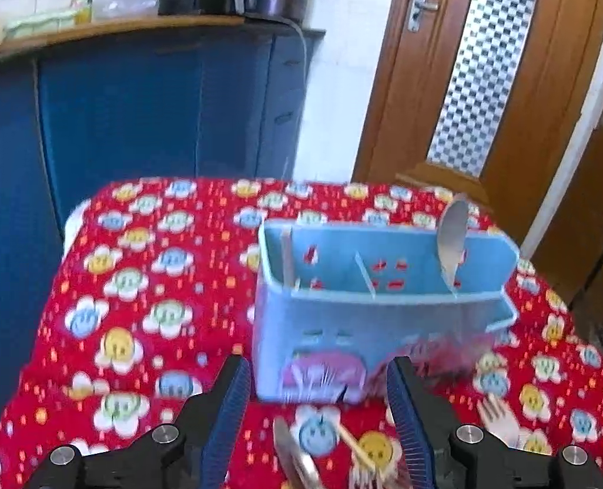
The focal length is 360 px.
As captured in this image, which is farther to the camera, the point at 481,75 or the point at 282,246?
the point at 481,75

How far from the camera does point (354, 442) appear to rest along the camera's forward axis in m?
0.21

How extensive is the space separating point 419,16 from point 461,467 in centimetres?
155.7

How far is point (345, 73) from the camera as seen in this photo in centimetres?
144.5

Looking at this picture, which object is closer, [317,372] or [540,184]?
[317,372]

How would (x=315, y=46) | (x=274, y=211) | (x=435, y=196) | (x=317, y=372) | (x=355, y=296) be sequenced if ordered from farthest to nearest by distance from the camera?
(x=315, y=46), (x=435, y=196), (x=274, y=211), (x=317, y=372), (x=355, y=296)

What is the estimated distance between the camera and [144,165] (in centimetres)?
79.1

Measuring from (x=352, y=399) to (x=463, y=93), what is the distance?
1430 mm

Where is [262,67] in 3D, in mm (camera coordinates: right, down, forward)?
(-136, -593, 1111)

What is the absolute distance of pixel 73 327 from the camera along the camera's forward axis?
9.96 inches

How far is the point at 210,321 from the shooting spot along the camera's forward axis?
287 millimetres

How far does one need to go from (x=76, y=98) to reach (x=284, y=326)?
610 millimetres

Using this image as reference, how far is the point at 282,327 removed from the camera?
0.19 meters

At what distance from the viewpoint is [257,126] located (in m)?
1.25

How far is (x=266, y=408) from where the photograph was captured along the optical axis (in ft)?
0.75

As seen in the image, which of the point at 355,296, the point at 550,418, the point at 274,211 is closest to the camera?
the point at 355,296

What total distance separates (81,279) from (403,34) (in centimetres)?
145.1

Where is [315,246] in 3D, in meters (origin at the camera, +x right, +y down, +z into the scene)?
(0.009, 0.001, 0.231)

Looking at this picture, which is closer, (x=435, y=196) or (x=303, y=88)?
(x=435, y=196)

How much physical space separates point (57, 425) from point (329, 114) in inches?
62.22

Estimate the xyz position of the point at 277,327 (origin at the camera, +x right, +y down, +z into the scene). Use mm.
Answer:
(-13, 44, 192)

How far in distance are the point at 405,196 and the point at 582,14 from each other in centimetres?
131.6

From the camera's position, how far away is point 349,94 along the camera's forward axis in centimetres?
148.8
